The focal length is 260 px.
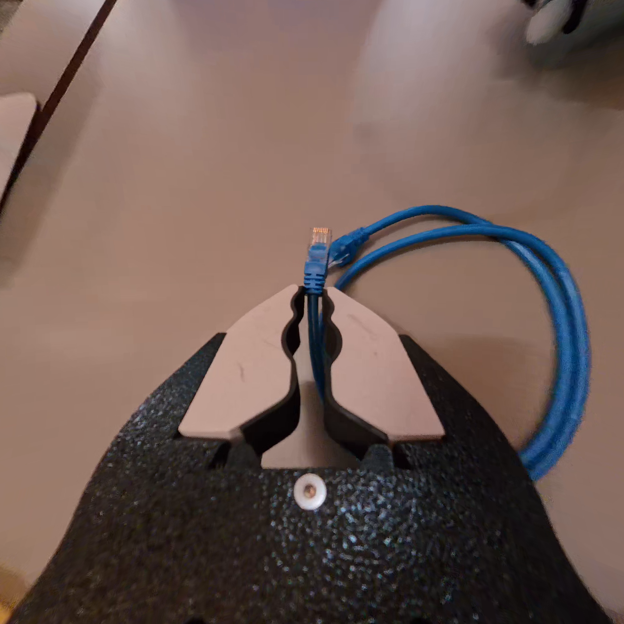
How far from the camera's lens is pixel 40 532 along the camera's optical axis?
0.593 ft

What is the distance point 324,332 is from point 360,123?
16.8cm

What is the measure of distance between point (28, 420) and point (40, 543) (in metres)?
0.086

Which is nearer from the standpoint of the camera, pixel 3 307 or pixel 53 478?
pixel 53 478

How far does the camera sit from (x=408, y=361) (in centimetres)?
8.3

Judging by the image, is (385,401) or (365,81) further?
(365,81)

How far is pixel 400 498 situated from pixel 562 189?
0.695 feet

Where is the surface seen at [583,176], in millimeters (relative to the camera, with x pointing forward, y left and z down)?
(162, -169, -84)

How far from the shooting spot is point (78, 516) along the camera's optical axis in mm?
49

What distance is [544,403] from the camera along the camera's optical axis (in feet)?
0.460

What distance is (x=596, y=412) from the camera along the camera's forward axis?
135mm

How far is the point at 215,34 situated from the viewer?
0.866 ft

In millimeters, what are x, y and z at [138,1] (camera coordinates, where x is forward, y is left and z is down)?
(304, 202, -360)

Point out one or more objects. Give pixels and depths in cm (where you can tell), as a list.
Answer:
- table (201,169): 22.7 cm
- blue ethernet cord (553,304)

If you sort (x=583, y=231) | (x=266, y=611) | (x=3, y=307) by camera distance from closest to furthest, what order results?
(x=266, y=611) < (x=583, y=231) < (x=3, y=307)

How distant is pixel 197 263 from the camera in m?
0.206

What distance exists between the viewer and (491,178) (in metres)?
0.174

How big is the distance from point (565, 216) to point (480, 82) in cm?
11.9
